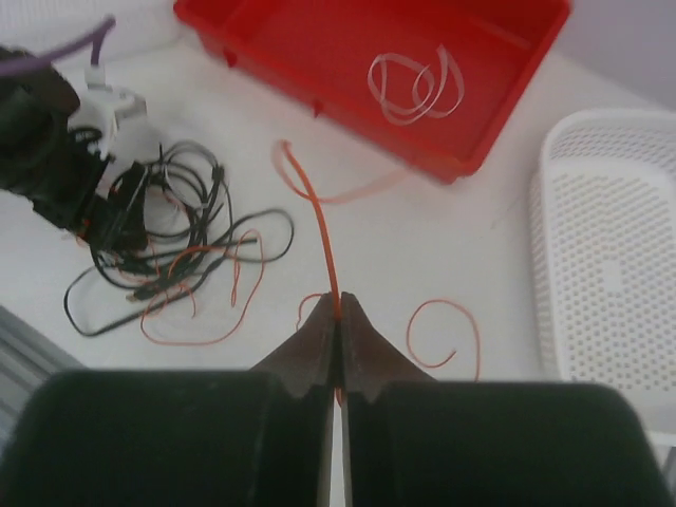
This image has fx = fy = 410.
Of the spot at (271, 59) and the spot at (133, 101), is the latter farther from the camera? no
How far do you reckon the spot at (635, 223) is from the spot at (386, 136)? No need to be exact. 14 in
For this image, is the spot at (603, 362) less than 50 in away from the camera? yes
Give me the direct distance from the spot at (133, 101) to the spot at (268, 294). No need to be exact. 10 in
For this image, determine the depth of the spot at (386, 136). No need to be exact. 20 in
Estimate how far from the lens the spot at (635, 223) is. No need to be exact. 21 in
Find the distance between the spot at (271, 59) and the spot at (138, 356). No need to be exact. 15 in
